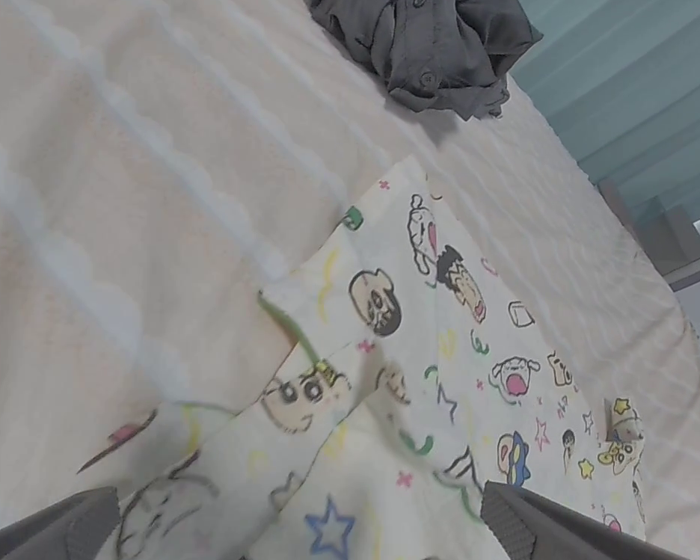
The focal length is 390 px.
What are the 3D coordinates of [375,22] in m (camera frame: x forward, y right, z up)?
(0.321, 0.028, 0.235)

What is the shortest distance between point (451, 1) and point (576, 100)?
4.126ft

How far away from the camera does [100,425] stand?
108 mm

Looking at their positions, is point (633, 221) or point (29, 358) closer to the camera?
point (29, 358)

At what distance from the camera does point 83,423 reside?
10.5cm

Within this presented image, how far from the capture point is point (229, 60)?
23.8cm

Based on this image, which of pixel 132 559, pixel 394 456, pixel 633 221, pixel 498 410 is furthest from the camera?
pixel 633 221

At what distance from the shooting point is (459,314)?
10.66 inches

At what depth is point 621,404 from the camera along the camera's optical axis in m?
0.405

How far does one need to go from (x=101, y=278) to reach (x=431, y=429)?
0.141m

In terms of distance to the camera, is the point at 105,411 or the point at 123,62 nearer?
the point at 105,411

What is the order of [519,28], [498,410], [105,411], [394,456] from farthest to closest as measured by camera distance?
[519,28] → [498,410] → [394,456] → [105,411]

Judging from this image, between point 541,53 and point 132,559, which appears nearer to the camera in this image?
point 132,559

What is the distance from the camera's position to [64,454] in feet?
0.316

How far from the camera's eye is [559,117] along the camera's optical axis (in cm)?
131.9

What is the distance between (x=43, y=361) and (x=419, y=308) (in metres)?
0.188

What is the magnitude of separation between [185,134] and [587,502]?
0.427 metres

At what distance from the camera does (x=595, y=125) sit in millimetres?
1290

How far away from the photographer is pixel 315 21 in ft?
1.184

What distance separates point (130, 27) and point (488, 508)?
29.2 cm

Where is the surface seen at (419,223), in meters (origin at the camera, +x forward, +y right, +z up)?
(0.257, 0.046, 0.038)

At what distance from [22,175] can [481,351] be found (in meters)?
0.289

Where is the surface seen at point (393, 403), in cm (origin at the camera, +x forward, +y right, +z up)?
(14.6, 1.7, -4.7)
